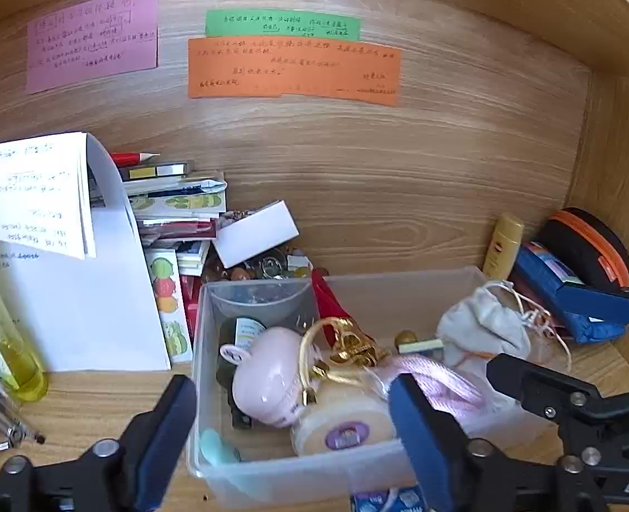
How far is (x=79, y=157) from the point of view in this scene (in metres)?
0.133

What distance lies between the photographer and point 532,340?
22.4 cm

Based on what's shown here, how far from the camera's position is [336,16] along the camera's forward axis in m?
0.269

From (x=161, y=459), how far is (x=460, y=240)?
0.434 metres

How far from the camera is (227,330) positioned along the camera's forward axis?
26.5cm

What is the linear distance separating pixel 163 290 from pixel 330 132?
8.65 inches

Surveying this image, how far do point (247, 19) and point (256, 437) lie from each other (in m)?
0.355

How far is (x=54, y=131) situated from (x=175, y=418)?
33.4 centimetres

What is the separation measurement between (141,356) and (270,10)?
33.4 cm

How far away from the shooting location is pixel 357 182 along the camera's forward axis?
36.3 cm

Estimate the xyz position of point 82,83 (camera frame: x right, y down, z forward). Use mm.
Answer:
(-219, -176, 244)

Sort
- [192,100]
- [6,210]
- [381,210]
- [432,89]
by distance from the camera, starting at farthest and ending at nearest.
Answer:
[381,210]
[432,89]
[192,100]
[6,210]

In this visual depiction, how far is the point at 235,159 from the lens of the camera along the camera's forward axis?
32.5 centimetres

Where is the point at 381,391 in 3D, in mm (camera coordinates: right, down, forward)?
(38, 74, 175)

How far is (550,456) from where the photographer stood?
20.1cm

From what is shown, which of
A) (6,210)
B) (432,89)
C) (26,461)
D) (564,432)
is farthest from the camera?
(432,89)

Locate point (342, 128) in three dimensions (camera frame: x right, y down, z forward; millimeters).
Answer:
(30, -131, 332)

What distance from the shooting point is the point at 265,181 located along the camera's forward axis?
1.122ft

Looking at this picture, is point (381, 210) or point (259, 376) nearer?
point (259, 376)

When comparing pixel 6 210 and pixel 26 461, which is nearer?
pixel 26 461

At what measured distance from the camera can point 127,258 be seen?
21.4 centimetres

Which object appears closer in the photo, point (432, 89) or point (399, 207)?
point (432, 89)

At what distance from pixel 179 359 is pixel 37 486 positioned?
239mm
